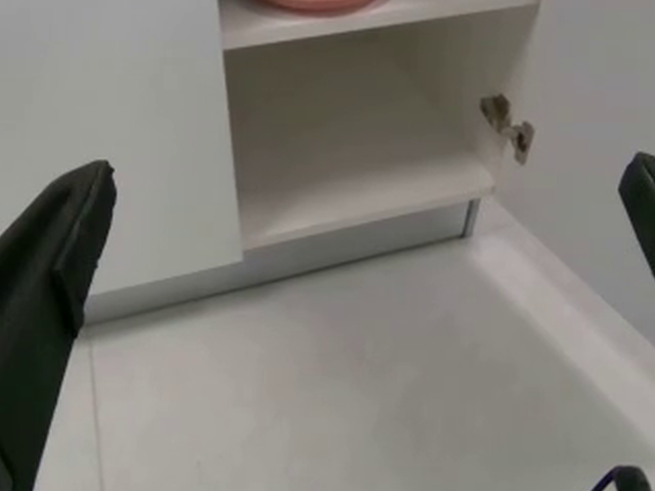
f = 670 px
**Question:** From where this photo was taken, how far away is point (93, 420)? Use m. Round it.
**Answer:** 0.76 meters

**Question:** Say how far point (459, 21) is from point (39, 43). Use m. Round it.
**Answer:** 0.54 meters

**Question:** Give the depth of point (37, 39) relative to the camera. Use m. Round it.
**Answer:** 0.56 meters

